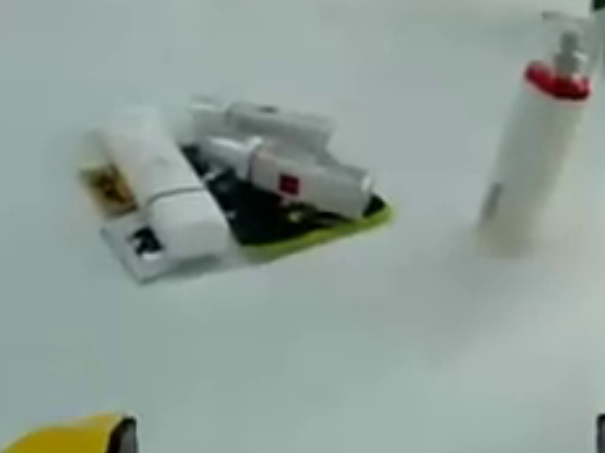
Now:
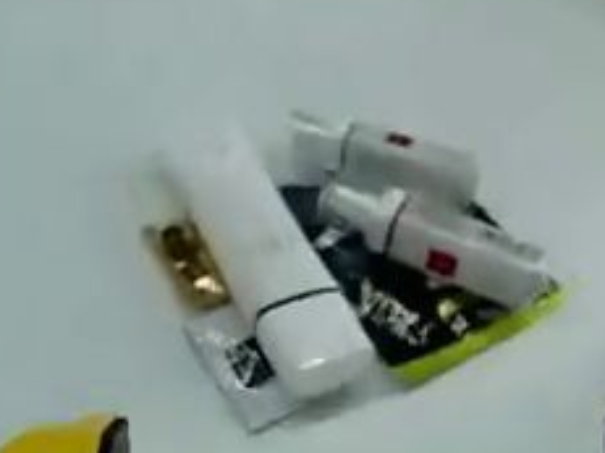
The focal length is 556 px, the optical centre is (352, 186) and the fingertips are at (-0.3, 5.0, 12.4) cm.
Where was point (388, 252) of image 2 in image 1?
[252, 180]
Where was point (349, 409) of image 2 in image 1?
[216, 271]
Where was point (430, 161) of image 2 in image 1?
[293, 122]
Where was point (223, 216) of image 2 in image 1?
[132, 154]
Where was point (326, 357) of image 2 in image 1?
[194, 228]
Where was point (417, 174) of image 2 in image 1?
[281, 132]
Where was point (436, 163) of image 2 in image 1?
[298, 124]
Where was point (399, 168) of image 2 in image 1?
[267, 129]
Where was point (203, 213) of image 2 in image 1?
[120, 156]
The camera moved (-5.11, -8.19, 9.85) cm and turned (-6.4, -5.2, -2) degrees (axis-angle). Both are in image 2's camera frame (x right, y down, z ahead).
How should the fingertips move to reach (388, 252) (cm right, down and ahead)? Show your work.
Same point in image 1: (252, 180)
Lens distortion: small
Without the rotation = (252, 180) rotated by (6.4, 5.2, 2) degrees = (304, 115)
Parallax in y = 115 - 252 = -137 px
Pixels from centre = 115 - 186 = -71 px
Depth = (focal length · move down - pixels from centre · move ahead) / parallax = (556 · (-8.19) - (-71) · 9.85) / (-137) = (-4553.64 - (-699.35)) / (-137) = -3854.29 / (-137) = 28.1 cm
Right of the camera = (x - centre x) · depth / focal length = (388 - 352) · 28.1 / 556 = 1.8 cm
Down from the camera = (y - centre y) · depth / focal length = (252 - 186) · 28.1 / 556 = 3.3 cm
From the fingertips = (right, down, depth) - fingertips = (1.8, 3.3, 28.1) - (-0.3, 5.0, 12.4) = (2.1, -1.7, 15.7) cm
Between the fingers? no
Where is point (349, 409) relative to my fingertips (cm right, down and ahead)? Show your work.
Same point in image 1: (216, 271)
Lens distortion: large, but it has little effect on this depth
Without the rotation = (216, 271) rotated by (6.4, 5.2, 2) degrees = (268, 204)
Parallax in y = 204 - 409 = -205 px
Pixels from centre = 204 - 186 = 18 px
Depth = (focal length · move down - pixels from centre · move ahead) / parallax = (556 · (-8.19) - 18 · 9.85) / (-205) = (-4553.64 - 177.3) / (-205) = -4730.94 / (-205) = 23.1 cm
Right of the camera ≈ -0.1 cm
Down from the camera ≈ 9.9 cm
From the fingertips = (right, down, depth) - fingertips = (-0.1, 9.9, 23.1) - (-0.3, 5.0, 12.4) = (0.2, 4.9, 10.7) cm
Between the fingers? no
